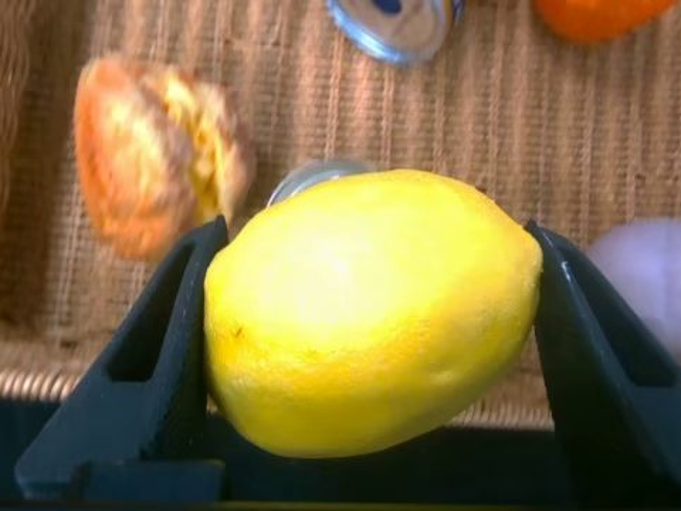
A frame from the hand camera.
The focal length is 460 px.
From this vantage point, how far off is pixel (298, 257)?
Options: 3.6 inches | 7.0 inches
3.6 inches
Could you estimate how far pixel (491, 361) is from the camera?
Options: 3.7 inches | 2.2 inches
3.7 inches
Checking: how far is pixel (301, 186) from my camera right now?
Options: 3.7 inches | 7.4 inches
7.4 inches
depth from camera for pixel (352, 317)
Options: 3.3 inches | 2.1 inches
3.3 inches
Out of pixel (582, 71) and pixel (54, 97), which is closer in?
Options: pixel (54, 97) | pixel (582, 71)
pixel (54, 97)
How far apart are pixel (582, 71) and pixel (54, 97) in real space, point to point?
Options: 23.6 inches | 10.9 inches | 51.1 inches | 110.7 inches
10.9 inches
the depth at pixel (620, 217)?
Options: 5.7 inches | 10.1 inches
10.1 inches
